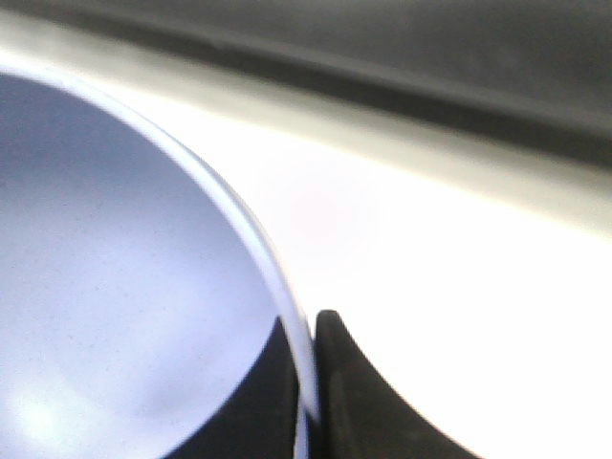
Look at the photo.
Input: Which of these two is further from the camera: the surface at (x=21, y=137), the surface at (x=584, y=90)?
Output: surface at (x=584, y=90)
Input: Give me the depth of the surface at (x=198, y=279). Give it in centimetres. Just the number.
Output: 14.1
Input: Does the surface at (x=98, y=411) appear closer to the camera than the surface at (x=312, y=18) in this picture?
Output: Yes
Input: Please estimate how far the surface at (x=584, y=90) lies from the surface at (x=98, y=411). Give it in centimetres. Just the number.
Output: 26.1
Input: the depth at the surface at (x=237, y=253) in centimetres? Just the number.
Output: 13.4
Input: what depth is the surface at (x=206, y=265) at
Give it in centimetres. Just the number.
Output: 13.9
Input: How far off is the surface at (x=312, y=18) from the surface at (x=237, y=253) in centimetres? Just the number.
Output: 22.0
